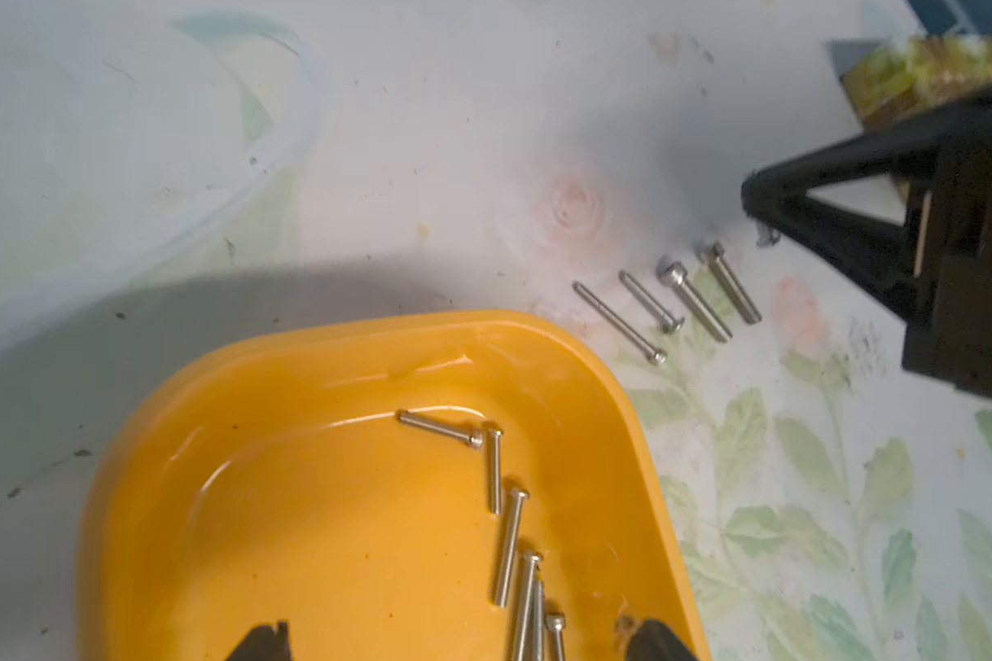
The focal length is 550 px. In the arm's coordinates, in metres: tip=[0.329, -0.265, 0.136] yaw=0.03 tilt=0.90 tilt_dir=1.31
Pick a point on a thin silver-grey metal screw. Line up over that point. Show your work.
Thin silver-grey metal screw: at (655, 355)
Spot straight below the gripper: (344, 591)
Error right in the picture ≈ 0.148 m
Error up in the picture ≈ 0.100 m
Picture right, in the arm's axes = (cos(yaw), sin(yaw)) = (cos(0.03), sin(0.03)) = (1.000, 0.030)
Picture up, in the arm's axes = (-sin(yaw), cos(yaw)) = (-0.030, 1.000)
Move = error right * picture right + error up * picture up = 0.148 * (1.000, 0.030) + 0.100 * (-0.030, 1.000) = (0.145, 0.104) m
New position = tip + move = (0.329, -0.265) + (0.145, 0.104) = (0.474, -0.161) m
Length of the move = sqrt(0.145^2 + 0.104^2) = 0.178 m
Already lined up (within 0.02 m)? 0.178 >= 0.02, so no
